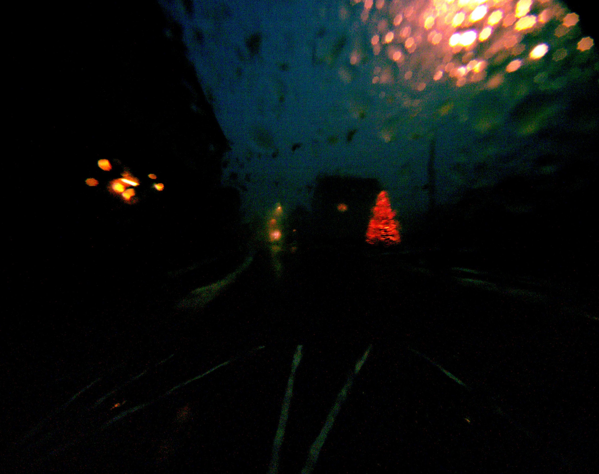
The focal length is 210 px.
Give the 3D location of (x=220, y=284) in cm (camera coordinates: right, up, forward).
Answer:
(-269, -149, 703)

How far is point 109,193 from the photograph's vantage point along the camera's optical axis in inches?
227

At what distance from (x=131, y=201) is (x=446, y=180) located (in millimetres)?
8230

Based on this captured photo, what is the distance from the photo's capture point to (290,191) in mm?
13855

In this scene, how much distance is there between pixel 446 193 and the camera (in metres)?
1.24

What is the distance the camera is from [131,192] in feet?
21.7

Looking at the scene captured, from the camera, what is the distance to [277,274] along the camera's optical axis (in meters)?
9.24

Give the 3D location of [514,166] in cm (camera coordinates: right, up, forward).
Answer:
(967, 328, 954)

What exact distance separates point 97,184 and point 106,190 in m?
0.28

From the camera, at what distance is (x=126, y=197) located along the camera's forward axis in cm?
639

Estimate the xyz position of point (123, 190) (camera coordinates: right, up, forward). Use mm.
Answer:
(-5325, 1460, 6309)

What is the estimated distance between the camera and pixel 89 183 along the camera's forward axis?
5.31 metres

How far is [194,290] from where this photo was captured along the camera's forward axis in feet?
20.4

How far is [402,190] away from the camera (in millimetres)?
1360
